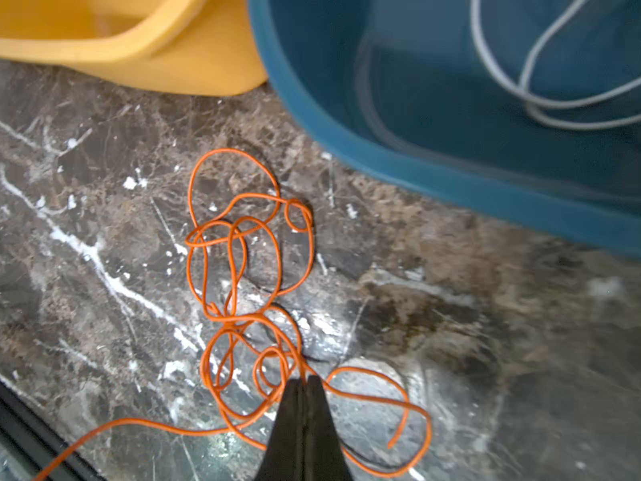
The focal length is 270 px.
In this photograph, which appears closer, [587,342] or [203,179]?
[587,342]

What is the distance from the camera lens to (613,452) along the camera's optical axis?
104 mm

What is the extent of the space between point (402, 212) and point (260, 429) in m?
0.135

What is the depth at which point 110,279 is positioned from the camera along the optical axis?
0.180 m

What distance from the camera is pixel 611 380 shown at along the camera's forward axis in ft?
0.334

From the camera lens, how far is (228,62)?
0.323 ft

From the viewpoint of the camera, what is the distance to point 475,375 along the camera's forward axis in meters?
0.115

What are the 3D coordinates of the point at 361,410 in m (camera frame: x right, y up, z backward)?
(0.019, -0.076, -0.131)

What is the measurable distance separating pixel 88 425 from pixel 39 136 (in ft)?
0.702

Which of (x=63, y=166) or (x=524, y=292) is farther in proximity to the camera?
(x=63, y=166)

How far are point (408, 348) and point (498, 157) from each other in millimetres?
80

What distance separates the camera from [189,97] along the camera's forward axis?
147mm

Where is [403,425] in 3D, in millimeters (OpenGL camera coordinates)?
(38, -79, -126)

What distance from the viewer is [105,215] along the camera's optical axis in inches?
6.93

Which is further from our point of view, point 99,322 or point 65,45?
point 99,322

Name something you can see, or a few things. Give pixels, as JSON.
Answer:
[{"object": "orange cable", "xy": [248, 257]}]

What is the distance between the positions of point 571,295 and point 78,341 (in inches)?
11.78

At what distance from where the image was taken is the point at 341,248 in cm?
12.7
